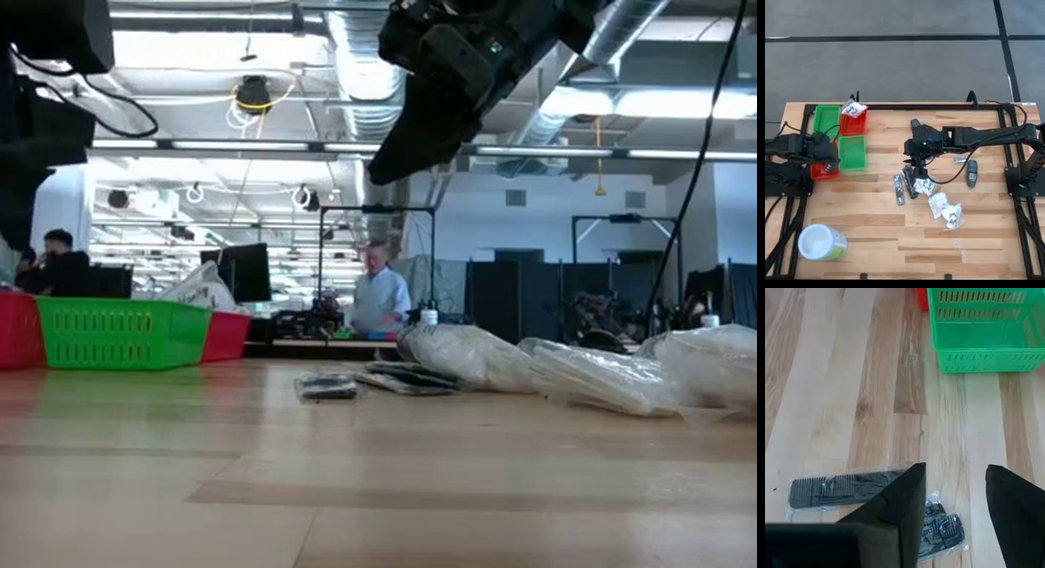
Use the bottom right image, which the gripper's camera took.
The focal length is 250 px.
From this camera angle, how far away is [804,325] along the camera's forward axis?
358mm

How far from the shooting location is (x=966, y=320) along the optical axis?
13.83 inches

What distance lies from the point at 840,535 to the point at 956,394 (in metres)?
0.289

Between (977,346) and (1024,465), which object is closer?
(1024,465)

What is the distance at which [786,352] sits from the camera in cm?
33.9

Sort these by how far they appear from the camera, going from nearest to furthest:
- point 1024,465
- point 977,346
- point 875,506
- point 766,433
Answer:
point 875,506 → point 1024,465 → point 766,433 → point 977,346

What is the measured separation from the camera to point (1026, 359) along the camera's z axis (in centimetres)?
28.1

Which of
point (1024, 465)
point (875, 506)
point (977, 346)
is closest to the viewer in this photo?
point (875, 506)

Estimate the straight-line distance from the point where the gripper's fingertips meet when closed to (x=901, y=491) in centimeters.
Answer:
3.9

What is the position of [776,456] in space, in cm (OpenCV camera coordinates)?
(-13.4, 3.0, 28.2)

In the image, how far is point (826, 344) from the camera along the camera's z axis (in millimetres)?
344

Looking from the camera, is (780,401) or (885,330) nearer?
(780,401)

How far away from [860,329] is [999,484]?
325 mm

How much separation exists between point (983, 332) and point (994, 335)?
0.052ft

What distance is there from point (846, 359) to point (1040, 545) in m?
0.317

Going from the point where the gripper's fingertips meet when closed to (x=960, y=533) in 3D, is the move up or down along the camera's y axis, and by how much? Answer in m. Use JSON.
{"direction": "down", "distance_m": 0.084}

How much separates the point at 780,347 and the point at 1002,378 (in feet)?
0.950

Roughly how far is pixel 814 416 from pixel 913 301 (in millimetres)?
223

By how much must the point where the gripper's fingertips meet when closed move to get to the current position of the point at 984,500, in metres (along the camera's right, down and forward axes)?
(0.061, 0.057, 0.149)

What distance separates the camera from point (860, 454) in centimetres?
28.0

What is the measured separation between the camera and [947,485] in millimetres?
264

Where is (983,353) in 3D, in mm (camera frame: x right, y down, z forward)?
(88, -84, 273)

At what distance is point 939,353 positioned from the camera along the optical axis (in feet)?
0.894

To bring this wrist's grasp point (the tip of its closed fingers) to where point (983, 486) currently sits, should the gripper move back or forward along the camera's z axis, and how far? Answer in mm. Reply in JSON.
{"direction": "forward", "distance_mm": 155}

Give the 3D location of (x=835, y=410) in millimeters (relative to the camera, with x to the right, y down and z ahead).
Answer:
(-79, -20, 303)

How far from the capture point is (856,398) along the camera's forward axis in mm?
309

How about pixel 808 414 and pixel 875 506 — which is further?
pixel 808 414
